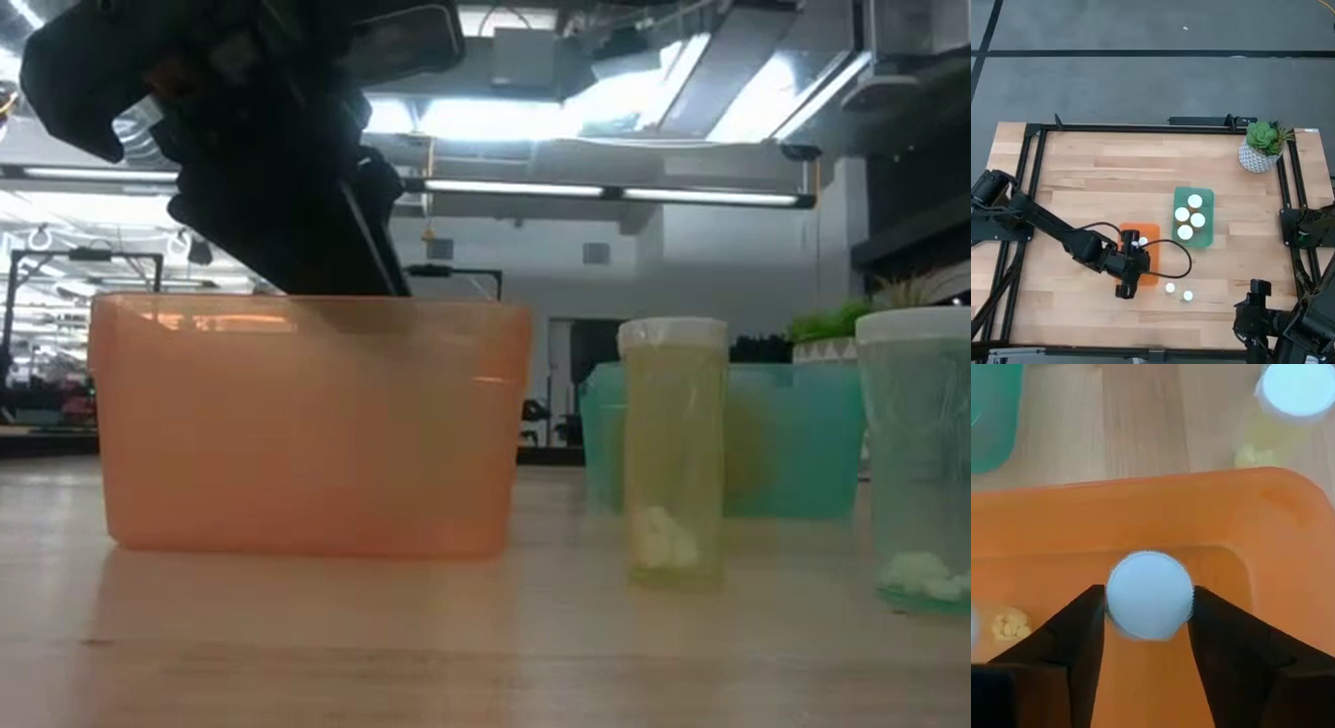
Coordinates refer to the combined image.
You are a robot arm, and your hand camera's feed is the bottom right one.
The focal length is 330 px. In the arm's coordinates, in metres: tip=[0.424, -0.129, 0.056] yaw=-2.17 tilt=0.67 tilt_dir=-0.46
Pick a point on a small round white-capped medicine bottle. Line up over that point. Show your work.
Small round white-capped medicine bottle: at (1150, 595)
Where the gripper would land: (1146, 605)
Gap right in the picture ≈ 0.002 m
Gap up in the picture ≈ 0.001 m
Picture right, in the arm's axes = (cos(yaw), sin(yaw)) = (cos(-2.17), sin(-2.17)) = (-0.564, -0.826)
Picture up, in the arm's axes = (-sin(yaw), cos(yaw)) = (0.826, -0.564)
Move = gap right × picture right + gap up × picture up = 0.002 × (-0.564, -0.826) + 0.001 × (0.826, -0.564) = (0.000, -0.002) m
Goal = tip + move = (0.424, -0.129) + (0.000, -0.002) = (0.424, -0.131) m
Length of the move = √(0.000² + (-0.002)²) = 0.002 m
Lined up before the move (within 0.02 m)? 0.002 < 0.02, so yes
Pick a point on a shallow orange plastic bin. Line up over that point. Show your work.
Shallow orange plastic bin: at (1276, 545)
Where the gripper would land: (1146, 605)
Gap right in the picture ≈ 0.057 m
Gap up in the picture ≈ 0.030 m
Picture right, in the arm's axes = (cos(yaw), sin(yaw)) = (cos(-2.17), sin(-2.17)) = (-0.564, -0.826)
Picture up, in the arm's axes = (-sin(yaw), cos(yaw)) = (0.826, -0.564)
Move = gap right × picture right + gap up × picture up = 0.057 × (-0.564, -0.826) + 0.030 × (0.826, -0.564) = (-0.007, -0.064) m
Goal = tip + move = (0.424, -0.129) + (-0.007, -0.064) = (0.417, -0.193) m
Length of the move = √((-0.007)² + (-0.064)²) = 0.064 m
Lined up before the move (within 0.02 m)? 0.064 ≥ 0.02, so no
